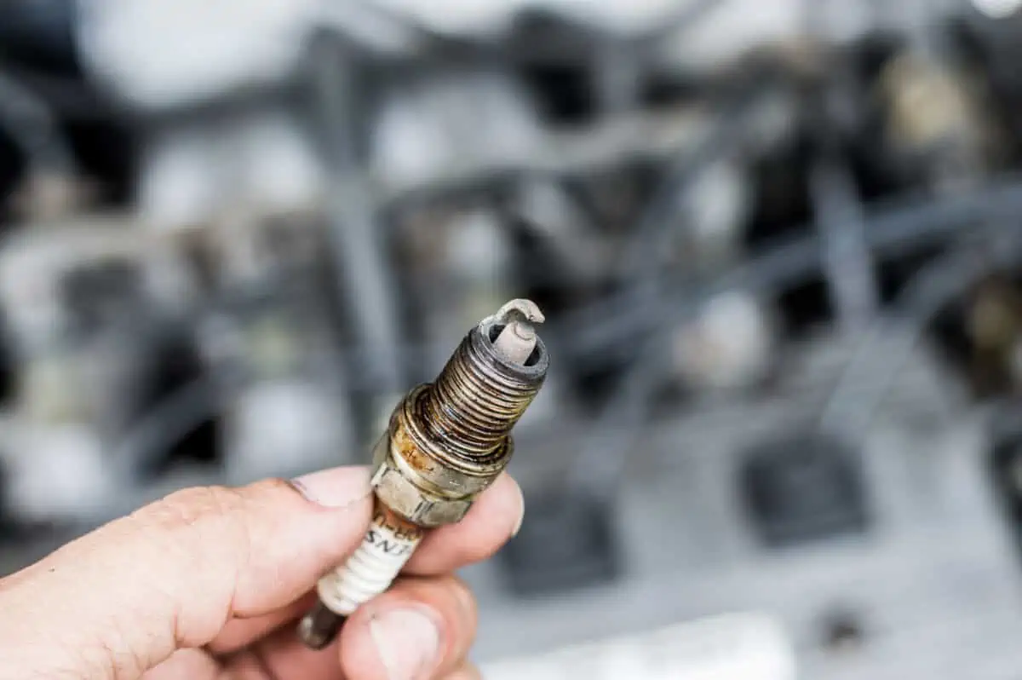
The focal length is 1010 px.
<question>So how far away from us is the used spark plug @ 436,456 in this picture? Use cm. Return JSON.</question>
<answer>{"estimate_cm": 16.0}</answer>
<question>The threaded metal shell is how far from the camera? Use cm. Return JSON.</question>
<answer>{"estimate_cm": 15.1}</answer>
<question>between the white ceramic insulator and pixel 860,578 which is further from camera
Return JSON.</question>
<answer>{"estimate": "pixel 860,578"}</answer>
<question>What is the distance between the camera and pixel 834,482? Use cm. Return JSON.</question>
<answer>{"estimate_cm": 26.6}</answer>
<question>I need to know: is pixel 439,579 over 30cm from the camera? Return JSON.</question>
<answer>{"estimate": false}</answer>
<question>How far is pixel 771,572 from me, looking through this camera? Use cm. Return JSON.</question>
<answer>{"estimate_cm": 26.1}</answer>
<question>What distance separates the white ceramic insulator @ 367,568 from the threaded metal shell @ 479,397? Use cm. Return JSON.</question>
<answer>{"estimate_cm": 4.9}</answer>
